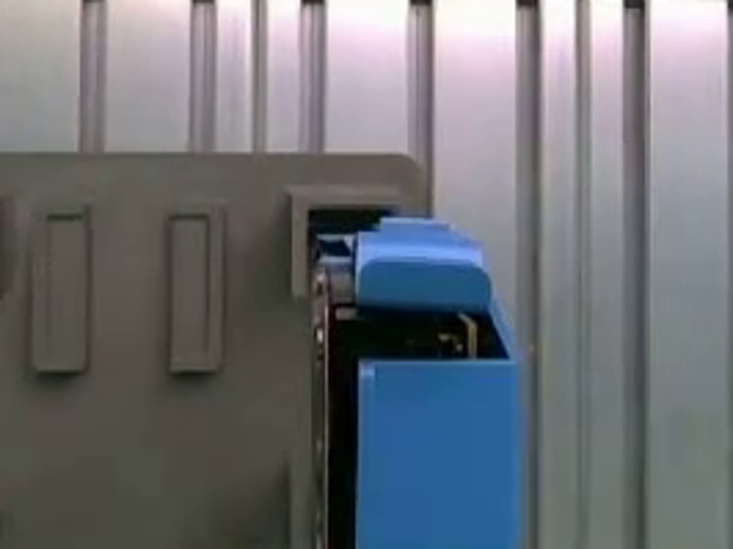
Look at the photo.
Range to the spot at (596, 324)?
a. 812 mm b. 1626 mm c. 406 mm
c. 406 mm
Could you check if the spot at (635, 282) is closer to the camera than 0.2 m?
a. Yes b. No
b. No
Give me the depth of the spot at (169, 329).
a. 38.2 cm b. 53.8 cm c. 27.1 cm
a. 38.2 cm
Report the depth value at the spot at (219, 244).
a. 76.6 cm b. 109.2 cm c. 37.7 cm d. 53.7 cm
c. 37.7 cm
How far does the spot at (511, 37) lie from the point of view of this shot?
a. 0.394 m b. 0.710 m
a. 0.394 m
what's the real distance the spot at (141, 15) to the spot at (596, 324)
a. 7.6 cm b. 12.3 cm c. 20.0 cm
c. 20.0 cm
